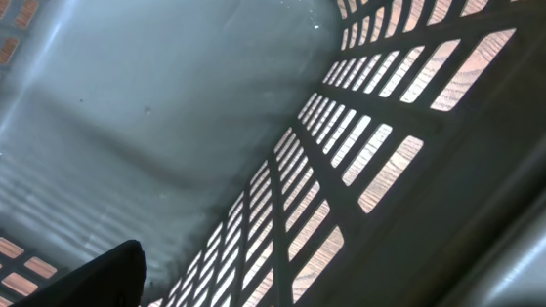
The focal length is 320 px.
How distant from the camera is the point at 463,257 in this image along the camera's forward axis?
0.188 feet

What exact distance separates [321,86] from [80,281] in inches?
8.84

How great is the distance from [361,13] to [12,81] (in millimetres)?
308

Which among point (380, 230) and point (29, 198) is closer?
point (380, 230)

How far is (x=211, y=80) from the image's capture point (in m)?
0.294

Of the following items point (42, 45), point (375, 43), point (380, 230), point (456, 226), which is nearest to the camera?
point (456, 226)

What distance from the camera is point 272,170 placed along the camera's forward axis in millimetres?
251

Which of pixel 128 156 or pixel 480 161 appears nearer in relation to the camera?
pixel 480 161

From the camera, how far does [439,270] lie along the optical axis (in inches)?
2.35

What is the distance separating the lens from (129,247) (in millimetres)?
91

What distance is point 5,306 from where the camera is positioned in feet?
0.873

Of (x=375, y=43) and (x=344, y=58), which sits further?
(x=344, y=58)

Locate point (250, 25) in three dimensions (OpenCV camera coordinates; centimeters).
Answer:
(-2.0, -11.5, 28.3)

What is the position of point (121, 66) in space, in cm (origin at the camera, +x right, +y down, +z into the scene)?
(-13.9, -8.0, 29.4)

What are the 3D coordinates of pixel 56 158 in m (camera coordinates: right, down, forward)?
(-0.210, 0.005, 0.314)

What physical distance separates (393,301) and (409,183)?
31 millimetres

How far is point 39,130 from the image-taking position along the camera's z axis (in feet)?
1.015

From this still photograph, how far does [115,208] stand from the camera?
0.323m

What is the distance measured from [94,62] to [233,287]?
0.246m

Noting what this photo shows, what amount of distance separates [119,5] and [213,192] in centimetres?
19.0

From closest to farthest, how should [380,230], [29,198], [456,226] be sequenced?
[456,226] < [380,230] < [29,198]

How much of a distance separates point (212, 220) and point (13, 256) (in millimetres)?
186

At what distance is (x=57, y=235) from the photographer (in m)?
0.330
